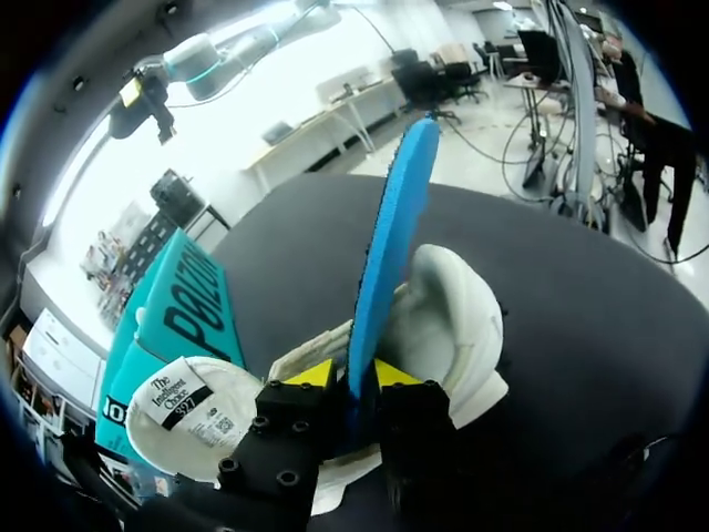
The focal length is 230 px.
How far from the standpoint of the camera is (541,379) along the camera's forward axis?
123mm

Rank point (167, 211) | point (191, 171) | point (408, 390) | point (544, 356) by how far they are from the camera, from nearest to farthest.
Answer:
1. point (408, 390)
2. point (544, 356)
3. point (167, 211)
4. point (191, 171)

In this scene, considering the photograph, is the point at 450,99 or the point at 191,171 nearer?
the point at 191,171

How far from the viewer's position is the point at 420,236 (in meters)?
0.280

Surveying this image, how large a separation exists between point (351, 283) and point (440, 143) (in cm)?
243.8

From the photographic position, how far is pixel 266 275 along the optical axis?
39.7 cm

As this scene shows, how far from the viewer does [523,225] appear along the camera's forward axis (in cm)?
21.4

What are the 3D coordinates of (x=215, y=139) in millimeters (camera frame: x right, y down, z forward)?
(-1647, -1568, 2050)

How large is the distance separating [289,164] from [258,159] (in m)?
0.703

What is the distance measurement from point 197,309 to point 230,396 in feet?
0.806

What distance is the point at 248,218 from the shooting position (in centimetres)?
68.0

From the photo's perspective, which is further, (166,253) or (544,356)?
(166,253)

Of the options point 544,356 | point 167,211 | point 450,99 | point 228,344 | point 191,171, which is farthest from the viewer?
point 450,99

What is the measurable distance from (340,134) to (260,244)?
309.3cm

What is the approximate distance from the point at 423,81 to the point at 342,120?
3.837ft

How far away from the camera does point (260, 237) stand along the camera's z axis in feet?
1.703

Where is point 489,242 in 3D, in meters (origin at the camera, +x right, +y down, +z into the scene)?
(0.146, -0.033, 0.226)

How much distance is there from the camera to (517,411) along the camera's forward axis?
11.9 cm

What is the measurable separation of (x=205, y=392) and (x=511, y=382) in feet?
0.657

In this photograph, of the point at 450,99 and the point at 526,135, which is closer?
the point at 526,135

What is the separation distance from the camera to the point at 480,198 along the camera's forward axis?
0.272 metres

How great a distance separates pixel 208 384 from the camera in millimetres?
85

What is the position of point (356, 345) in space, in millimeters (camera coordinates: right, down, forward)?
(0, 31, 98)
